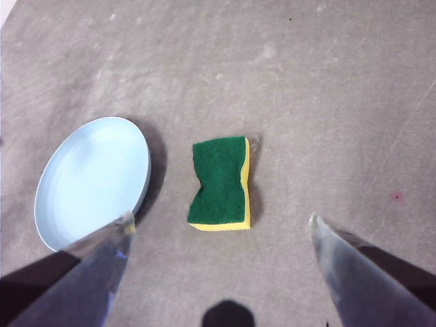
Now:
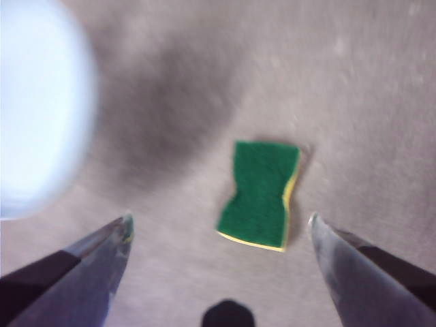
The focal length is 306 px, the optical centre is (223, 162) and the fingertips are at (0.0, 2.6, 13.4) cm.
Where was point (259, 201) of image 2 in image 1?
[219, 187]
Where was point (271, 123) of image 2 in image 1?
[224, 126]
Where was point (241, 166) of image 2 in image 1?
[199, 163]
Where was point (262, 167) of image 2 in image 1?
[217, 159]
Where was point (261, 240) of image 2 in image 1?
[226, 219]
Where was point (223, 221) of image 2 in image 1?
[192, 212]
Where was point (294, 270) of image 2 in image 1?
[263, 243]
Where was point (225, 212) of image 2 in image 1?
[192, 206]
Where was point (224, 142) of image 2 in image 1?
[187, 151]
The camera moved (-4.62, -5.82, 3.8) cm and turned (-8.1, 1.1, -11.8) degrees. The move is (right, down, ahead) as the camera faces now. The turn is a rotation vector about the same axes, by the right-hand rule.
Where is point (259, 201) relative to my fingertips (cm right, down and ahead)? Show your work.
In image 1: (219, 187)
Lens distortion: small
With the camera's turn undone = (219, 187) rotated by (8.1, -1.1, 11.8) degrees = (213, 142)
Disparity in y = 142 - 201 = -59 px
Pixels from centre = 142 - 162 = -20 px
Depth = (focal length * move down - pixels from centre * move ahead) / disparity = (306 * (-5.82) - (-20) * 3.8) / (-59) = (-1780.92 - (-76)) / (-59) = -1704.92 / (-59) = 28.9 cm
Right of the camera = (x - centre x) * depth / focal length = (259 - 223) * 28.9 / 306 = 3.4 cm
Down from the camera = (y - centre y) * depth / focal length = (201 - 162) * 28.9 / 306 = 3.7 cm
From the fingertips = (right, down, depth) - fingertips = (3.4, 3.7, 28.9) - (0.0, 2.6, 13.4) = (3.4, 1.1, 15.5) cm
Would closing now pinch that exact spot? no
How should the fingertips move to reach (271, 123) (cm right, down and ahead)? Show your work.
In image 1: (224, 126)
Lens distortion: small
With the camera's turn undone = (224, 126) rotated by (8.1, -1.1, 11.8) degrees = (230, 82)
Disparity in x = 230 - 271 = -41 px
Pixels from centre = 230 - 223 = 7 px
Depth = (focal length * move right - pixels from centre * move ahead) / disparity = (306 * (-4.62) - 7 * 3.8) / (-41) = (-1413.72 - 26.6) / (-41) = -1440.32 / (-41) = 35.1 cm
Right of the camera = (x - centre x) * depth / focal length = (271 - 223) * 35.1 / 306 = 5.5 cm
Down from the camera = (y - centre y) * depth / focal length = (123 - 162) * 35.1 / 306 = -4.5 cm
From the fingertips = (right, down, depth) - fingertips = (5.5, -4.5, 35.1) - (0.0, 2.6, 13.4) = (5.5, -7.1, 21.7) cm
Would closing now pinch that exact spot? no
